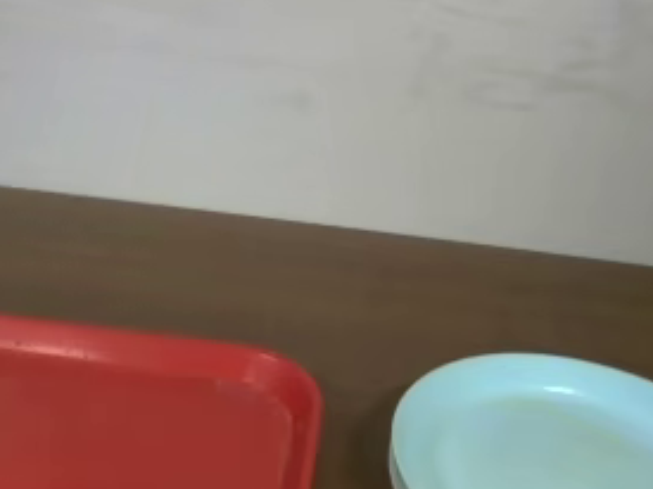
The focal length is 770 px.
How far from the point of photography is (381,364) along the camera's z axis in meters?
0.45

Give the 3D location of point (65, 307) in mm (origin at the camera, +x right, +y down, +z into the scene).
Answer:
(-164, 40, 477)

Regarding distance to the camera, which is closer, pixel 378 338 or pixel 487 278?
pixel 378 338

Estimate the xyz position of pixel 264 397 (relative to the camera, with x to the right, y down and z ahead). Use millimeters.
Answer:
(-33, 82, 407)

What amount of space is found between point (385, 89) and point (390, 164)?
0.06 meters

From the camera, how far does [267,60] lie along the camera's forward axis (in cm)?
58.4

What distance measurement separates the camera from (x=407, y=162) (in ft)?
1.99

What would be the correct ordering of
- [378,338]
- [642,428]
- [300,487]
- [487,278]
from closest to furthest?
[300,487], [642,428], [378,338], [487,278]

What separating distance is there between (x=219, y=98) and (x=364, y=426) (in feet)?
1.00

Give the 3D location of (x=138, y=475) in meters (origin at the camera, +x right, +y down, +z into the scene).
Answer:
(-0.086, 0.106, 0.344)

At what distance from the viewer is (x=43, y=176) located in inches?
25.16

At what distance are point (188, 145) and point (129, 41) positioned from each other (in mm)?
89

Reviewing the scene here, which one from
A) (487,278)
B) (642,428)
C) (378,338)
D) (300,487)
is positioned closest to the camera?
(300,487)

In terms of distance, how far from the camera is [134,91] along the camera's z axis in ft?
1.98

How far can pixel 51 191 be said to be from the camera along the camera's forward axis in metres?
0.64

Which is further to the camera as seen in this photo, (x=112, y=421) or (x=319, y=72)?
(x=319, y=72)

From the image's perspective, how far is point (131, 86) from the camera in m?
0.60

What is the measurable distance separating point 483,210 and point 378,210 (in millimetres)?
82

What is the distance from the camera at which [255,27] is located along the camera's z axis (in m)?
0.57

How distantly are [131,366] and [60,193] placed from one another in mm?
273

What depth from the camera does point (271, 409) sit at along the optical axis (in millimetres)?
399

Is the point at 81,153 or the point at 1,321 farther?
the point at 81,153

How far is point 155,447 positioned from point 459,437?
0.15 meters
